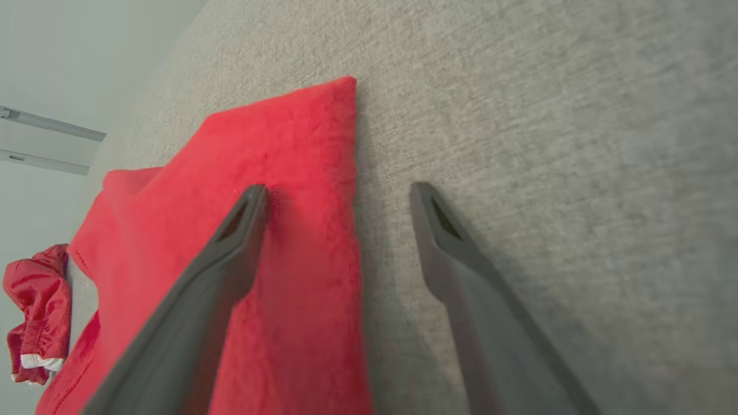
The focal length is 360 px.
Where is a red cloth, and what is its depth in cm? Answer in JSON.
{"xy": [35, 284], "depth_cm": 41.9}
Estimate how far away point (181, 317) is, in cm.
6.6
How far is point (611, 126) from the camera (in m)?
0.071
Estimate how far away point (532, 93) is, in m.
0.083
